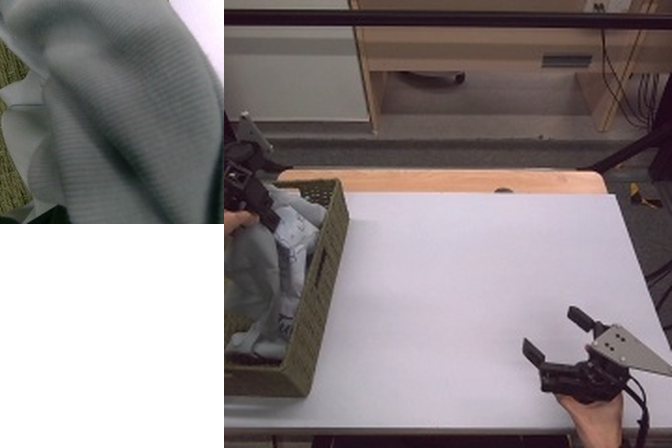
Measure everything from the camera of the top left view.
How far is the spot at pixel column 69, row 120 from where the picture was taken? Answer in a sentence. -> The camera's distance to the spot at pixel column 69, row 120 comes out to 7.0cm.
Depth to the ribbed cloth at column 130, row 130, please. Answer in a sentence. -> The depth at the ribbed cloth at column 130, row 130 is 6.4cm.
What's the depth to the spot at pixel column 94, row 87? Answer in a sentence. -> The camera's distance to the spot at pixel column 94, row 87 comes out to 6.8cm.
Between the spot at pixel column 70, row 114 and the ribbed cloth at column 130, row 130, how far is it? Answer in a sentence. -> As the crow flies, the ribbed cloth at column 130, row 130 to the spot at pixel column 70, row 114 is 1.5cm.
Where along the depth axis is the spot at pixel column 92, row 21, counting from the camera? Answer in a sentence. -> Along the camera's viewing axis, the spot at pixel column 92, row 21 is 7.3cm out.
